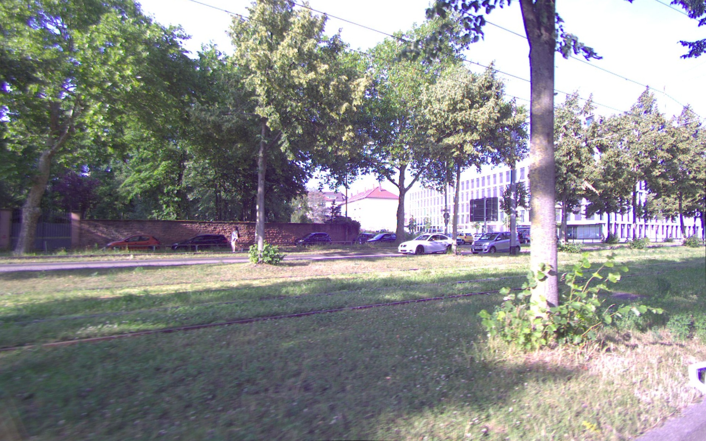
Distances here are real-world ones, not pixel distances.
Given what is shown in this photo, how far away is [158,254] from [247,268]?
953 centimetres

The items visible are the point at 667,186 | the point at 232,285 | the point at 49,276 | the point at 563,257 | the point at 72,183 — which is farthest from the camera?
the point at 72,183

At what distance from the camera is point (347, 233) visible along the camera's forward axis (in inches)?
1758

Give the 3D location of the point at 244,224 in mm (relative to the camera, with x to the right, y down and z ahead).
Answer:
(-11085, 156, 36060)

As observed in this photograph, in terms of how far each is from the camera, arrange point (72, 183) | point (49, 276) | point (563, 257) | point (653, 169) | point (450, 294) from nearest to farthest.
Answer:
point (450, 294), point (49, 276), point (563, 257), point (653, 169), point (72, 183)

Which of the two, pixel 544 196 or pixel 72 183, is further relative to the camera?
pixel 72 183

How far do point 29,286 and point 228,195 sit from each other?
114 ft

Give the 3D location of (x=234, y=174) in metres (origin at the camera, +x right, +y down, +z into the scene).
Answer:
(-13.55, -5.20, 40.33)

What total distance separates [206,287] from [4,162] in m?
18.3

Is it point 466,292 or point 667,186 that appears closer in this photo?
point 466,292

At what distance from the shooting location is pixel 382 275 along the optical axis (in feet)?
33.5

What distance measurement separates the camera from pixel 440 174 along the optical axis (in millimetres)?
40192

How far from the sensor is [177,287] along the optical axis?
8.12 metres

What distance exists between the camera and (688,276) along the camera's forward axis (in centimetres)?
1120

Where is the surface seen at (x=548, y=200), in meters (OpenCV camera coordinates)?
(2.06, -0.23, 3.87)

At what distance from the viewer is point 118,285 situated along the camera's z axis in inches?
326

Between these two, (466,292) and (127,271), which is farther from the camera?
(127,271)

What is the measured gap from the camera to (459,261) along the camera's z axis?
15.7 metres

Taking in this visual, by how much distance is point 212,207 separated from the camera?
37.9m

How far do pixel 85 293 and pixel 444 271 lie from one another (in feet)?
30.8

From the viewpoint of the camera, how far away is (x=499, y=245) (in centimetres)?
2350

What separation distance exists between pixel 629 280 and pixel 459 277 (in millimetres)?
4895

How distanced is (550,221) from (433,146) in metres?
14.1
